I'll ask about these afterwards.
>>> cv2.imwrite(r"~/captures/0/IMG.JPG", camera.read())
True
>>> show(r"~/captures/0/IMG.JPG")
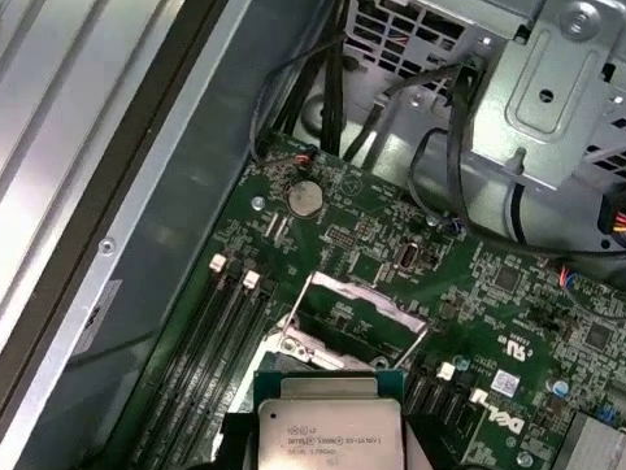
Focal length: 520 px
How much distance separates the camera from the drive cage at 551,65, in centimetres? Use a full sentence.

In this image, the depth of the drive cage at 551,65 is roughly 22.0 cm.

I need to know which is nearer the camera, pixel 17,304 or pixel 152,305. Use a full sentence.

Pixel 17,304 and pixel 152,305 differ in depth, and the closer of them is pixel 152,305.

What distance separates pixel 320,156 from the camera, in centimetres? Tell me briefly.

The range from the camera to pixel 320,156 is 30.1 cm.

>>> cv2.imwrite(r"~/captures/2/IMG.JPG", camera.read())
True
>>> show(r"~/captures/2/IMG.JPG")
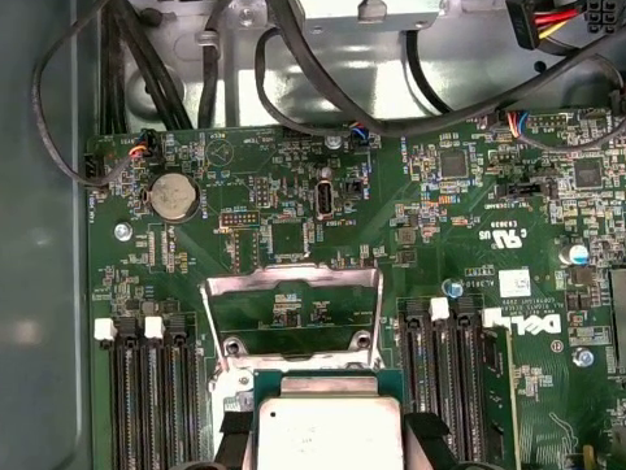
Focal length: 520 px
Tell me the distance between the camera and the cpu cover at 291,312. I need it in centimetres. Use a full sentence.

The distance between the lens and the cpu cover at 291,312 is 22.3 cm.

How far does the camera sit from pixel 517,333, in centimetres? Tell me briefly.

Pixel 517,333 appears at a camera distance of 22.5 cm.

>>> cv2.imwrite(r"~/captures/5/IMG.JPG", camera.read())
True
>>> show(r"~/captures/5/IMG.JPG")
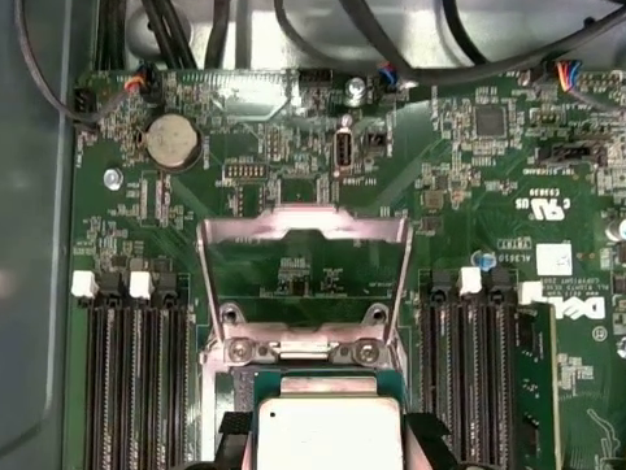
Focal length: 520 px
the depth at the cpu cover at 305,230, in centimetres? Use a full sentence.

Judging by eye, the cpu cover at 305,230 is 19.8 cm from the camera.

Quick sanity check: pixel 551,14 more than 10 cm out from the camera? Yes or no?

yes

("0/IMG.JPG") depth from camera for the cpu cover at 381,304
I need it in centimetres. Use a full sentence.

The distance from the camera to the cpu cover at 381,304 is 29.6 cm.

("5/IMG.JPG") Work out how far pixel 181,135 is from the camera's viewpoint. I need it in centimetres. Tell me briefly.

Looking through the camera, pixel 181,135 is about 19.2 cm away.

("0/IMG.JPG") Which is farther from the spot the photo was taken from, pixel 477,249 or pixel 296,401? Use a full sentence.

In terms of distance to the camera, between pixel 477,249 and pixel 296,401 the larger belongs to pixel 477,249.

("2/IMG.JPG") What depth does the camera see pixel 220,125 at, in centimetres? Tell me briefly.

The depth of pixel 220,125 is 24.0 cm.

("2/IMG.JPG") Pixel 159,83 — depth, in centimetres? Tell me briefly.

Looking through the camera, pixel 159,83 is about 23.6 cm away.

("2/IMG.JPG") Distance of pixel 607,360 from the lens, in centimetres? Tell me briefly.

The depth at pixel 607,360 is 22.4 cm.

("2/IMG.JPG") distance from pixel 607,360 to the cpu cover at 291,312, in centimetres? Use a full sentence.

The estimated distance from the cpu cover at 291,312 to pixel 607,360 is 13.6 cm.

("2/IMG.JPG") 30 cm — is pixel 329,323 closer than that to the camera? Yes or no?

yes

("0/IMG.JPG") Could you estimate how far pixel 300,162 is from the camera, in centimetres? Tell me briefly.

Along the camera's viewing axis, pixel 300,162 is 29.5 cm out.

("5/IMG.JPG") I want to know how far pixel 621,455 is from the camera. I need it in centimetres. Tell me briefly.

The range from the camera to pixel 621,455 is 19.4 cm.

